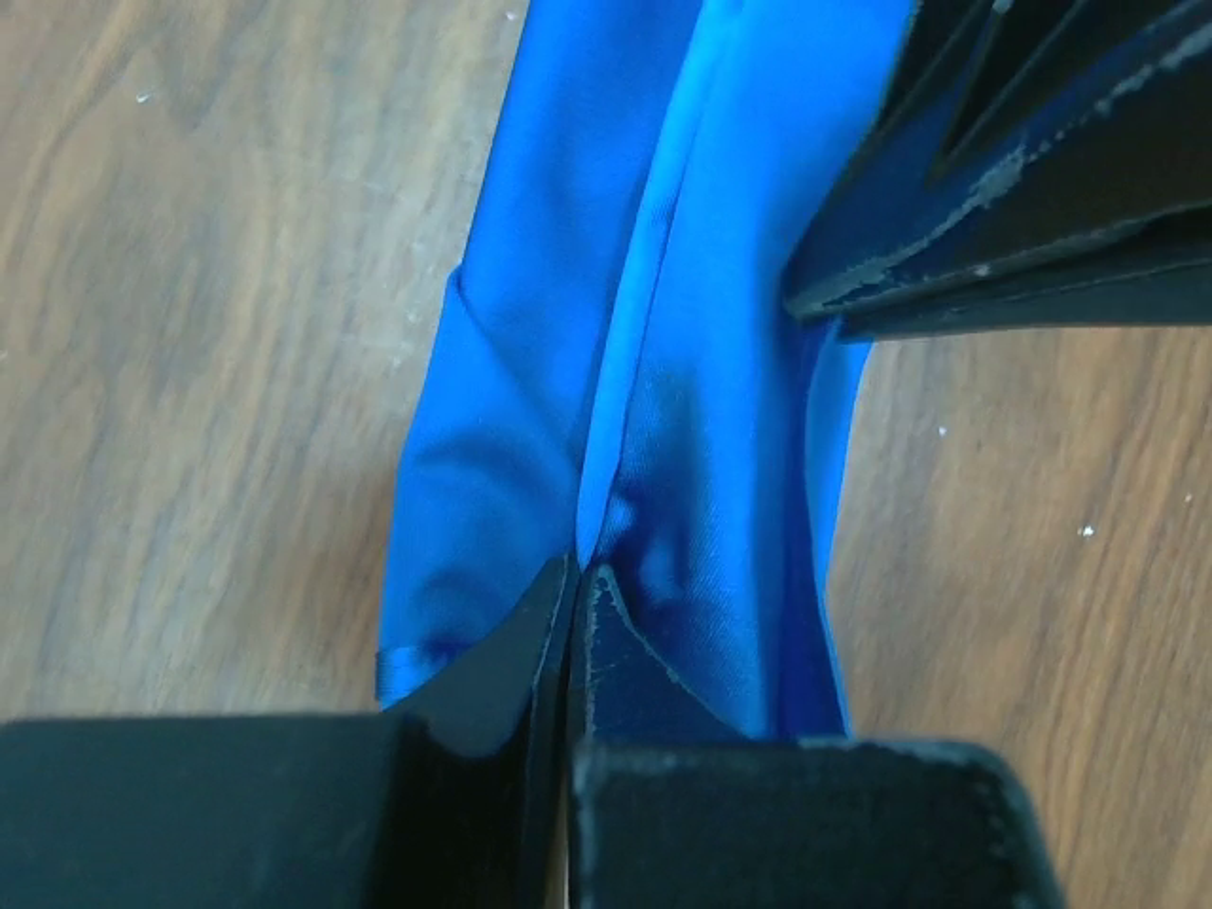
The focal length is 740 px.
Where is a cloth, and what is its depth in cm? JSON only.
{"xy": [629, 408], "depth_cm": 14.5}
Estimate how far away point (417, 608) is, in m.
0.143
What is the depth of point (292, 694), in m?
0.146
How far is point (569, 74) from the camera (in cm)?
14.4
